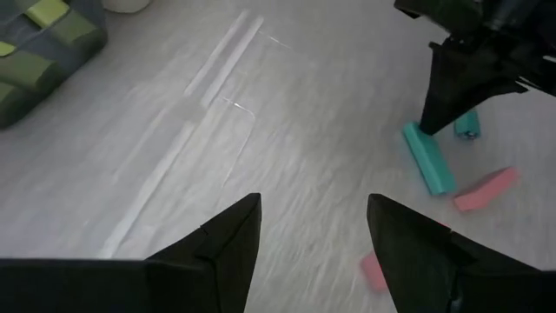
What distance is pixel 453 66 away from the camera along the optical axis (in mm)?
229

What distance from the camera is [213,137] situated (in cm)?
23.2

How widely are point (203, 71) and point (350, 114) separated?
0.15 meters

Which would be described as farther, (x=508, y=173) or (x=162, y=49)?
(x=508, y=173)

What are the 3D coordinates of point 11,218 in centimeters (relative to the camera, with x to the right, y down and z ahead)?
(-16.5, 3.6, 17.1)

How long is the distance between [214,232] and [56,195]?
0.559ft

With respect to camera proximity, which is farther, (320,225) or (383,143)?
(383,143)

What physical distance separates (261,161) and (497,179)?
23.8 cm

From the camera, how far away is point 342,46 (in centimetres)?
32.2

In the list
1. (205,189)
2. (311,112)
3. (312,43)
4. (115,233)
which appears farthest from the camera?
(312,43)

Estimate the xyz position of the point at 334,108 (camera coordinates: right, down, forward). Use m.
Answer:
(0.055, -0.051, 0.283)

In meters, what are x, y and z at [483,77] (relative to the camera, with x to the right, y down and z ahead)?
(0.161, -0.065, 0.221)

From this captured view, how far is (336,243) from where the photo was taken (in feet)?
0.75

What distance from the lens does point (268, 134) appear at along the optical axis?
0.25 meters

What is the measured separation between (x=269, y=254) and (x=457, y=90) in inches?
8.03

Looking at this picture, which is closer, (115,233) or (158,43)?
(115,233)

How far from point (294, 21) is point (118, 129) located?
21.8cm

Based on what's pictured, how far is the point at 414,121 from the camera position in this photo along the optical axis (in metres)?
0.29

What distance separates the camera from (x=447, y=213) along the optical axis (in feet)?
0.90

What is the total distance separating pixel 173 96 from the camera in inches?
9.25

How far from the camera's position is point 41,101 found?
0.659 ft

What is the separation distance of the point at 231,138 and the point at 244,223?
0.532ft

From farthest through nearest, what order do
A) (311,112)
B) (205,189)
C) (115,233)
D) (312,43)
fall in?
(312,43) → (311,112) → (205,189) → (115,233)
